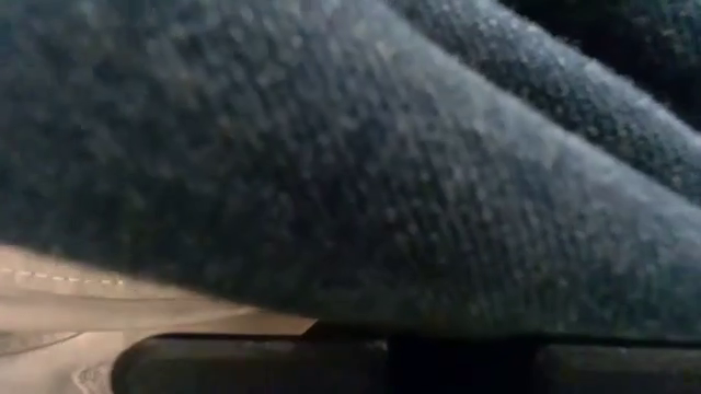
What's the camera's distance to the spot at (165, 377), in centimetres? 3.7 centimetres.
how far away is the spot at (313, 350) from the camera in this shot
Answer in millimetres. 35 millimetres.
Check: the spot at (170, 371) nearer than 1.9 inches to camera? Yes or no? Yes.
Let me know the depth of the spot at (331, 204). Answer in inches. 2.0 inches.
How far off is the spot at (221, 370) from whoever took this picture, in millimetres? 36 millimetres.
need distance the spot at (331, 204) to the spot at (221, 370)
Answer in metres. 0.024 metres.
